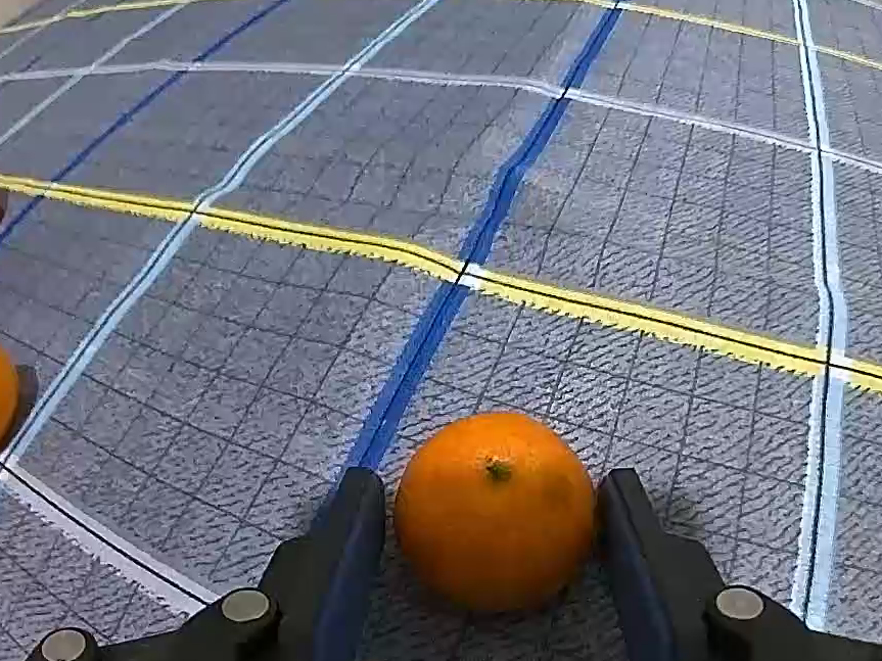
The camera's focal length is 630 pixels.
- Is the tangerine at <495, 498>'s width under 0.08 metres? Yes or no?
- yes
- So how far away from us is the tangerine at <495, 498> in this picture?
- about 0.10 metres
